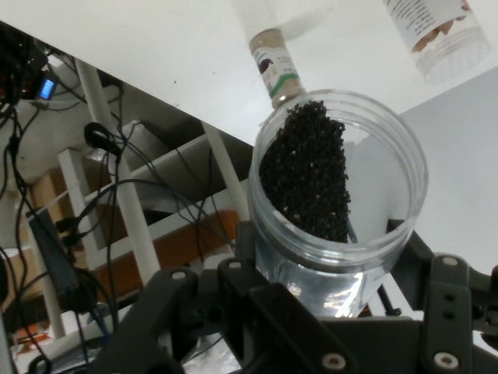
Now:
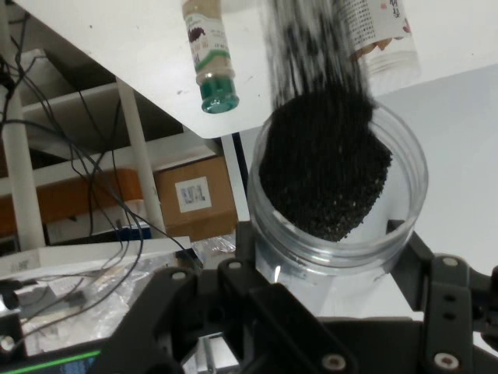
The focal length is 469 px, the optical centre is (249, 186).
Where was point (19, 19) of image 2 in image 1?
[115, 97]
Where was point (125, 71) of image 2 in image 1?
[209, 115]
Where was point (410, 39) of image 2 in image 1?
[472, 16]
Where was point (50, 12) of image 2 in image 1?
[140, 77]
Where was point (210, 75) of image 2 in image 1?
[283, 97]
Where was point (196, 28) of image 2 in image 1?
[264, 60]
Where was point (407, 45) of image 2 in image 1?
[469, 23]
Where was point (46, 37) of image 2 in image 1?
[139, 107]
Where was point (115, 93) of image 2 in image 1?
[206, 143]
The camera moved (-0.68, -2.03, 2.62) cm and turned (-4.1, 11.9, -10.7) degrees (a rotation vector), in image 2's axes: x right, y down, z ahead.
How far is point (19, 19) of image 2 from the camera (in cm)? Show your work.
Match in image 1: (115, 97)
Lens distortion: small
With the camera's turn undone = (115, 97) rotated by (4.1, -11.9, 10.7) degrees = (23, 17)
Shift in x = 23 - 19 = 4 px, too small to triangulate
Depth: about 129.6 cm
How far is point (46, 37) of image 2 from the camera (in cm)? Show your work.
Match in image 1: (139, 107)
Lens distortion: small
With the camera's turn undone = (139, 107) rotated by (4.1, -11.9, 10.7) degrees = (49, 35)
Shift in x = 49 - 46 = 3 px, too small to triangulate
Depth: about 142.8 cm
